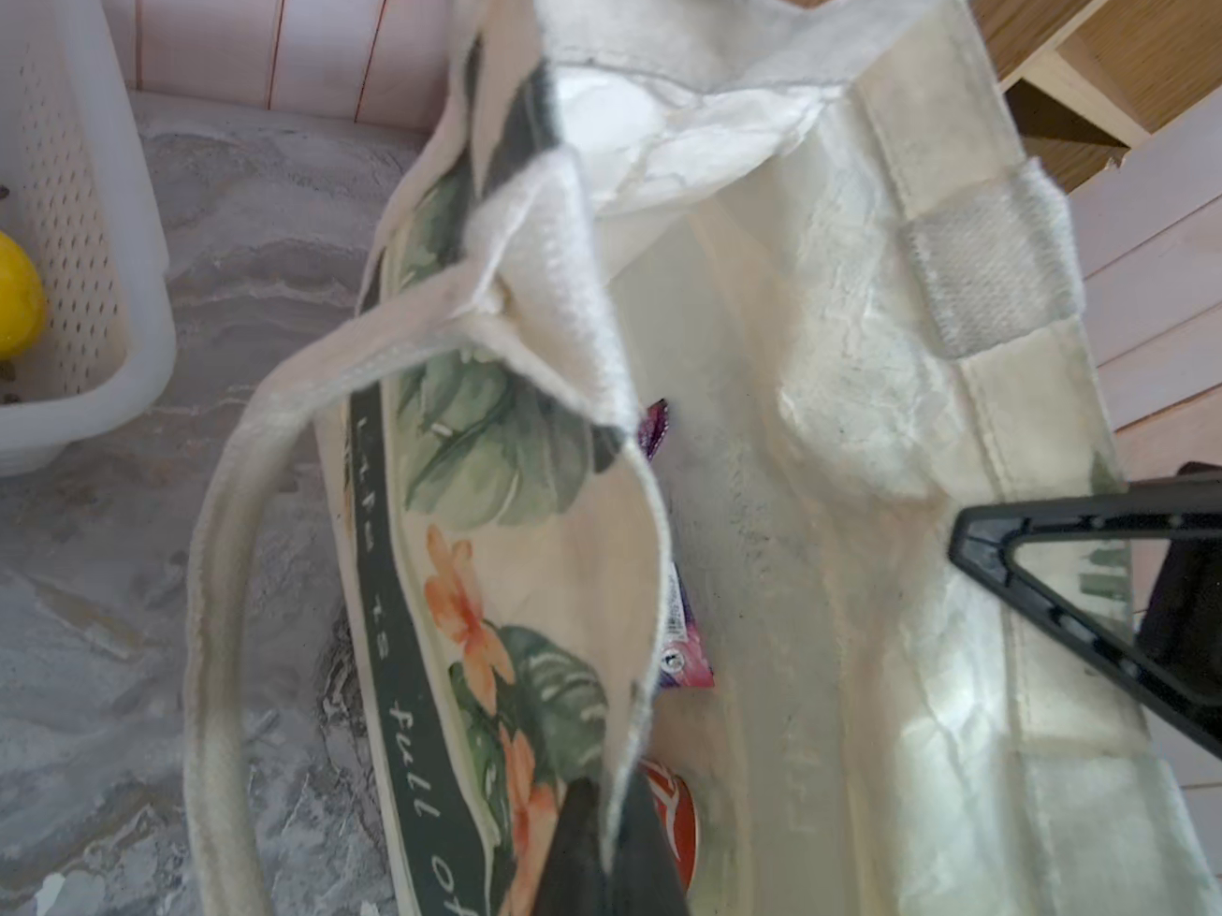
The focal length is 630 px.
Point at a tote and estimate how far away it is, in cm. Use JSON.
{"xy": [763, 261], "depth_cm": 20.5}
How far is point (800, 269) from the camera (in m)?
0.196
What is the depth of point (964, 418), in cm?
18.4
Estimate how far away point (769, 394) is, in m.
0.219
